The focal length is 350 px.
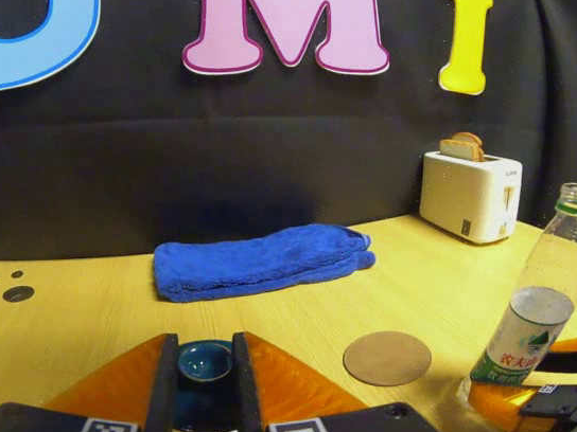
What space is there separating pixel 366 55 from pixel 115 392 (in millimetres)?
590

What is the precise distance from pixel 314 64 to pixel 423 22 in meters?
0.271

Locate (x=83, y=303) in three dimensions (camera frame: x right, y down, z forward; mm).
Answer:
(-280, 152, 404)

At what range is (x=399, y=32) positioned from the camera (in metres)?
0.509

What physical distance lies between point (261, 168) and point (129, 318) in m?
0.325

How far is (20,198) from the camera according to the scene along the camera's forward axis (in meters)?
0.408

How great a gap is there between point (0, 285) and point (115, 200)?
0.884 feet

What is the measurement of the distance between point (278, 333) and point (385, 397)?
0.161m

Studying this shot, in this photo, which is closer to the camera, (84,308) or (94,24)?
(94,24)

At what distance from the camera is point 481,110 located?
2.198ft

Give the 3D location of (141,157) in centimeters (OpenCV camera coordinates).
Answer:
(-21.3, -9.7, 45.4)

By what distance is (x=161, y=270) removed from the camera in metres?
0.473

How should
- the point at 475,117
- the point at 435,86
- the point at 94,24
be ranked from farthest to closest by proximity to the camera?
the point at 475,117, the point at 435,86, the point at 94,24

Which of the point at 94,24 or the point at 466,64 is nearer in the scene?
the point at 94,24

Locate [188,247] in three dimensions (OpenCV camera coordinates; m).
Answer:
(-0.170, 0.064, 0.565)

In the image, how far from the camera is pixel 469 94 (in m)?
0.638

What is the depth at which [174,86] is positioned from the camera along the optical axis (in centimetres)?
42.0

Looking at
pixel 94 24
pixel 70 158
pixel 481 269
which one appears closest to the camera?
pixel 94 24

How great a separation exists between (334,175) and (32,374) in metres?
0.567

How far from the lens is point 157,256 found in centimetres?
52.0

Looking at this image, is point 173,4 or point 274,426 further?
point 173,4

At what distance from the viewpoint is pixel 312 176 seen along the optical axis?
0.587 metres

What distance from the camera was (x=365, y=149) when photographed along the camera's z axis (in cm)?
60.2
